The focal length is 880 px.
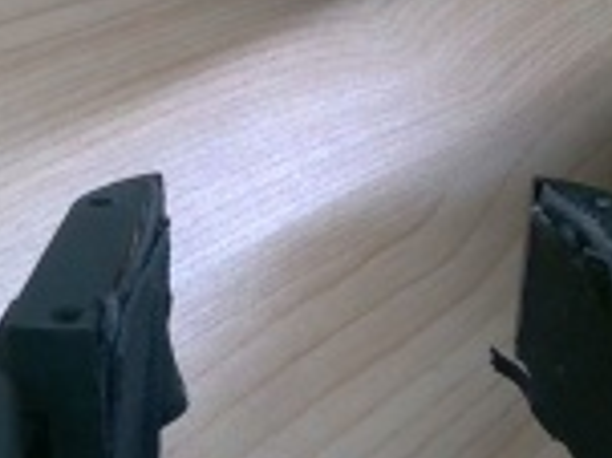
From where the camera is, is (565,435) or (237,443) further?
(237,443)

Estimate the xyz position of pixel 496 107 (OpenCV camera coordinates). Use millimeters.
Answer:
(47, -30, 224)

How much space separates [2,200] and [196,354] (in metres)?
0.05

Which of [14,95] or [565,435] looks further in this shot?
[14,95]

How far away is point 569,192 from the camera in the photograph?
10.4 cm

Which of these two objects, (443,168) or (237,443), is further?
(443,168)

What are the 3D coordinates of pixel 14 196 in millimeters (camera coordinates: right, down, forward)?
(-59, -6, 173)

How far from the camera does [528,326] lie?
0.360 feet

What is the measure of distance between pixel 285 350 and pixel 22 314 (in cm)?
10.8

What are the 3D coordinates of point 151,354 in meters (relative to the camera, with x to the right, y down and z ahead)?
(-0.017, 0.014, 0.095)

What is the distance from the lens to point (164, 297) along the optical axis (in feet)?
0.33

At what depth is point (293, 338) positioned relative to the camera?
181 millimetres

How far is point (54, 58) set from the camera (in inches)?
7.43

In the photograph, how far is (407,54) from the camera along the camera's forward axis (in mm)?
221

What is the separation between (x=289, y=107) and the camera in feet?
0.67

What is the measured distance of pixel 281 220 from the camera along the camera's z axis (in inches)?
7.52

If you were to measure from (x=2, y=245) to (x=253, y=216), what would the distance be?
0.172ft

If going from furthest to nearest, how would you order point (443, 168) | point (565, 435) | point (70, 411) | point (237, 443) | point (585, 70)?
point (585, 70) → point (443, 168) → point (237, 443) → point (565, 435) → point (70, 411)

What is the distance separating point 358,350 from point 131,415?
0.10m

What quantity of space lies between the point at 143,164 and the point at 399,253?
60 millimetres

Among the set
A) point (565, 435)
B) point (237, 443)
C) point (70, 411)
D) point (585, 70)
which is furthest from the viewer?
point (585, 70)

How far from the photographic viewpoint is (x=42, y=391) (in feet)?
0.24

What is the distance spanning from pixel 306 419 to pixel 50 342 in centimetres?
10.8
